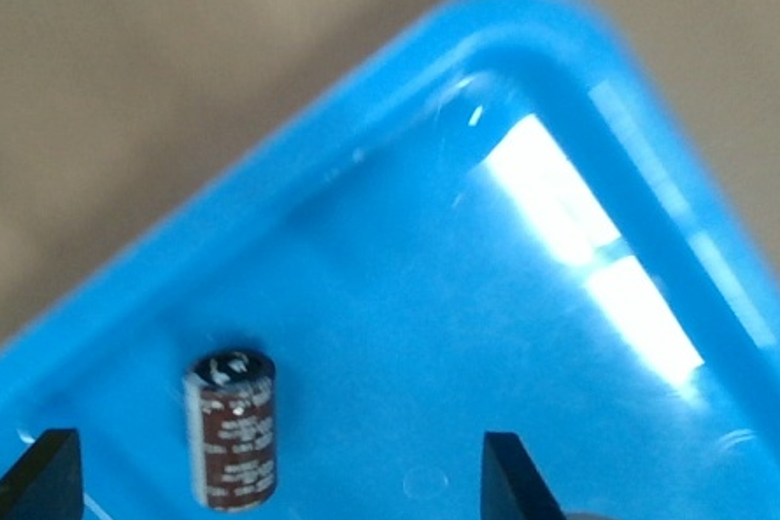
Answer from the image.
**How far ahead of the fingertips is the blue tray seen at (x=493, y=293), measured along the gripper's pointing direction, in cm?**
6.2

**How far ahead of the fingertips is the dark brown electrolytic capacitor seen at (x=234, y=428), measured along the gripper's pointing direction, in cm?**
4.8

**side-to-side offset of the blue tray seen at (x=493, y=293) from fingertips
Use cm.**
right 6.6

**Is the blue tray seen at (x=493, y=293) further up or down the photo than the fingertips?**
up

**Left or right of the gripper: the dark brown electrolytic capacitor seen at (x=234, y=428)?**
left

